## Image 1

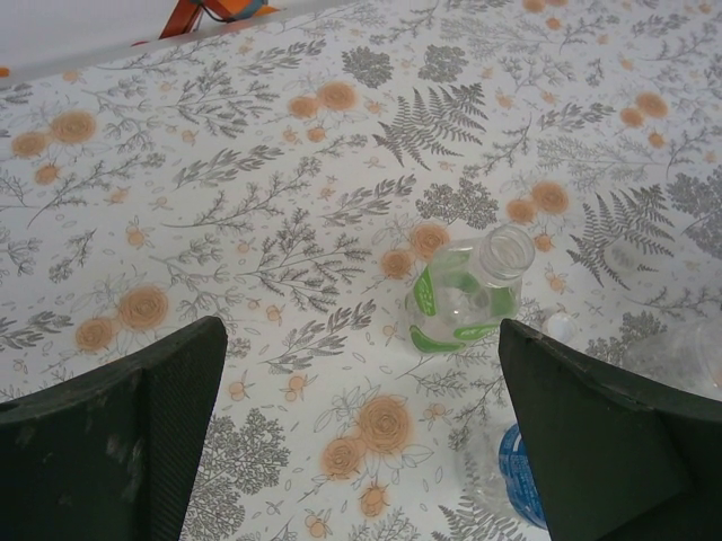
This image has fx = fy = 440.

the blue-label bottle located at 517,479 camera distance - 26.6 centimeters
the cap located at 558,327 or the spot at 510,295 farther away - the cap located at 558,327
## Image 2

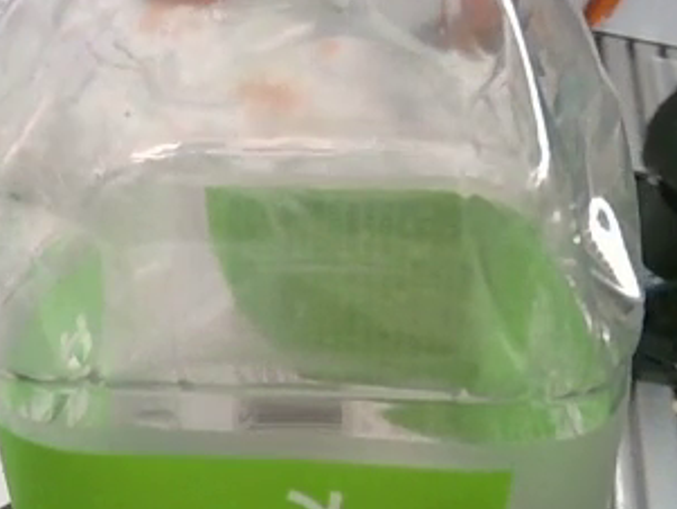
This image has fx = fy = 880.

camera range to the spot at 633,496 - 47.7 centimeters
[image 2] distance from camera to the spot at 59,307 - 6.1 centimeters
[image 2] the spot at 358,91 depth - 6.4 centimeters
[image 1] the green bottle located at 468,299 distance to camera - 27.7 centimeters
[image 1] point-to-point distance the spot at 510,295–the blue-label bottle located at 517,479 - 11.2 centimeters
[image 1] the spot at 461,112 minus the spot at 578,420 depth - 40.1 centimeters
